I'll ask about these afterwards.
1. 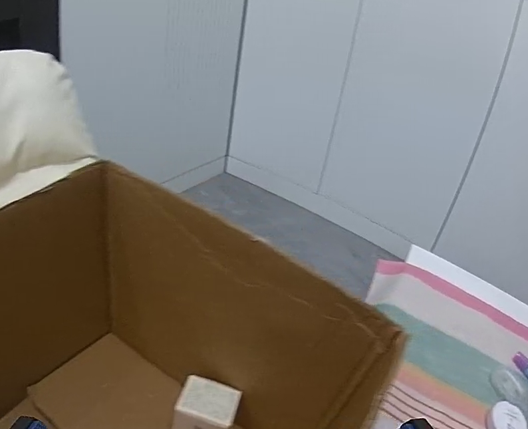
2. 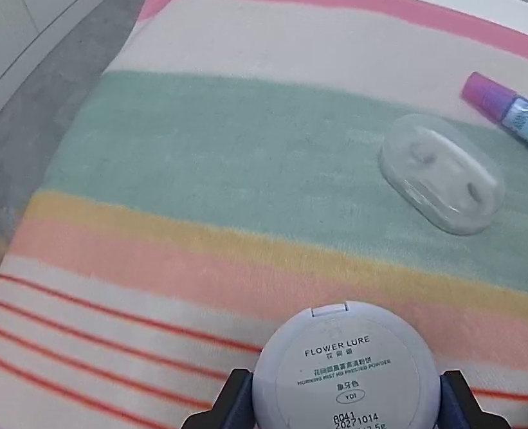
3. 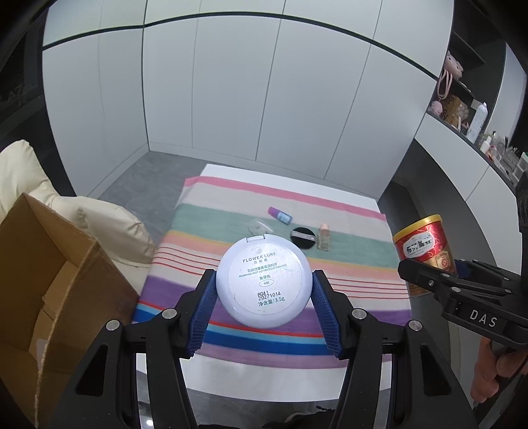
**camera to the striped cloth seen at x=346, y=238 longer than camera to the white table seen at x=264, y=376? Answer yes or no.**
yes

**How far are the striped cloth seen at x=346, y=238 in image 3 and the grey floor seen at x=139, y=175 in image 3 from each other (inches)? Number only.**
52.3

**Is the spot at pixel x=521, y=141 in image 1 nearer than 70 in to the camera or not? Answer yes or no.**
yes

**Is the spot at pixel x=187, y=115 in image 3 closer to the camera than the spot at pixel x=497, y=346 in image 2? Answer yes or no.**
no

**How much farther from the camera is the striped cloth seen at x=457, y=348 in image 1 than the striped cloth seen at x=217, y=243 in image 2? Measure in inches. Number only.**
12.1

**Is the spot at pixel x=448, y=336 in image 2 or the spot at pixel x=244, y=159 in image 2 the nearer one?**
spot at pixel x=448, y=336 in image 2

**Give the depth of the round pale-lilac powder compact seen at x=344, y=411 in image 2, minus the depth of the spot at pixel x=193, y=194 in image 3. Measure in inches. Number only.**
-14.8

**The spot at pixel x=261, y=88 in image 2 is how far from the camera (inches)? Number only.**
7.6

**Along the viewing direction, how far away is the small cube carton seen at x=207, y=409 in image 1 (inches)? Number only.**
12.7

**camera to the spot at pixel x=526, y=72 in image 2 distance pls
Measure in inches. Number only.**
7.6

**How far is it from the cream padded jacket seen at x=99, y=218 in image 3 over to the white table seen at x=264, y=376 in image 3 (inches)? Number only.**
16.3

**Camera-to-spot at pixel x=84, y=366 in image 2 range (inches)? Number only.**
5.3

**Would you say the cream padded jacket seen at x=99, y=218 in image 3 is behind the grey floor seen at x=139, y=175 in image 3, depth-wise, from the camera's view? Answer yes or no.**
no

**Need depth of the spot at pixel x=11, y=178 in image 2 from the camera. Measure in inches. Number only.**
32.0

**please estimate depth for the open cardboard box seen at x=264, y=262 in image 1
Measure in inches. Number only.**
11.0

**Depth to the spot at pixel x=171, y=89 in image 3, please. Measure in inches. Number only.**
39.5

